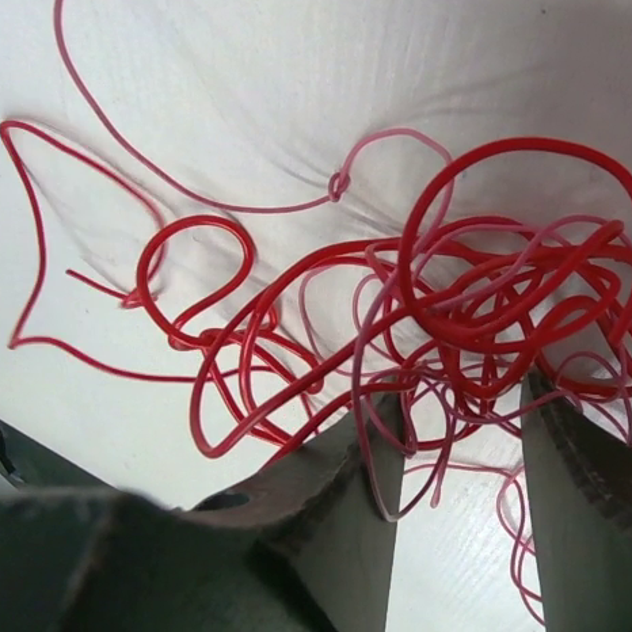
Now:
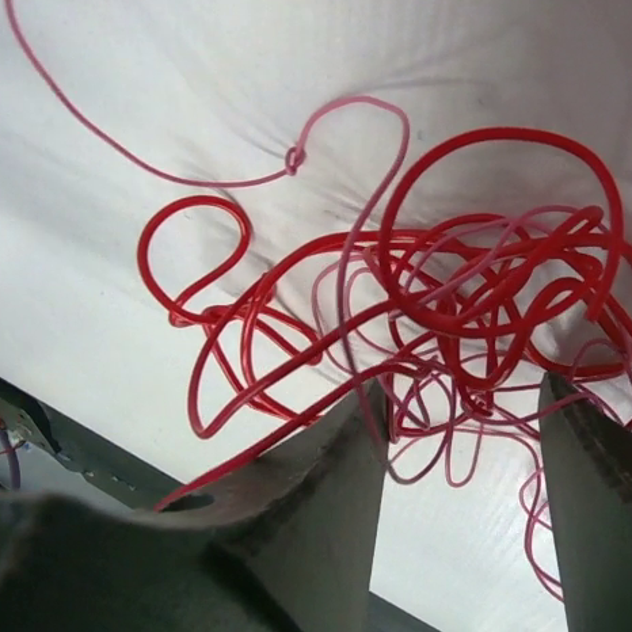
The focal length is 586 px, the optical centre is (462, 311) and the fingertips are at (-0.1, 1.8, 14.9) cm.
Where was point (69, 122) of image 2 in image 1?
[83, 131]
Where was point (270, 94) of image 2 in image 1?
[305, 120]
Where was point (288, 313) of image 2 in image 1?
[287, 337]
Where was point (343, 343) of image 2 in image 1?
[357, 355]
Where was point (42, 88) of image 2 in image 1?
[54, 96]
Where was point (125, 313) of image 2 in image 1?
[109, 334]
